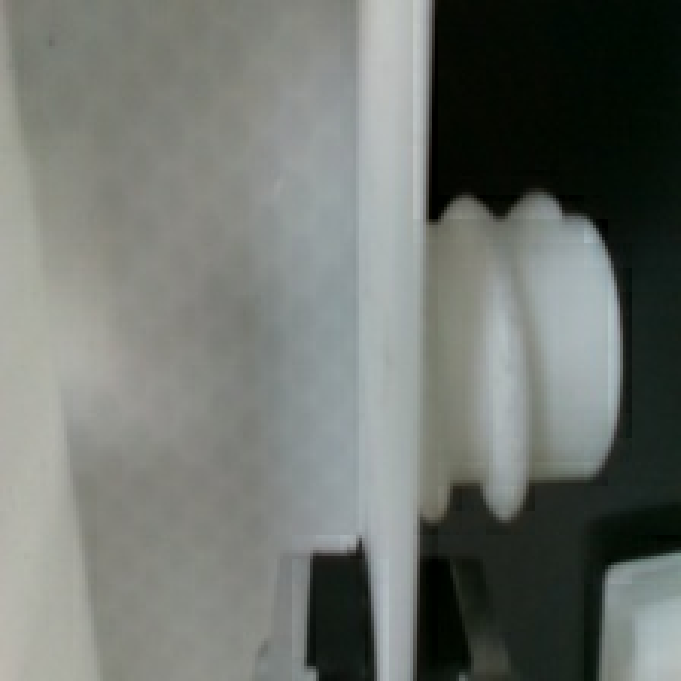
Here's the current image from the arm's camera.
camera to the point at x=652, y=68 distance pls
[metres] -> 0.090 metres
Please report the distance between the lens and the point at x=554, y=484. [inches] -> 4.2 inches
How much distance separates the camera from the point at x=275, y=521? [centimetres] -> 11.5 centimetres
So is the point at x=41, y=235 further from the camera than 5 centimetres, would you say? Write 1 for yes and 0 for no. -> 1
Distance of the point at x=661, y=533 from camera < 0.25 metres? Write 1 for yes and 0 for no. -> 1
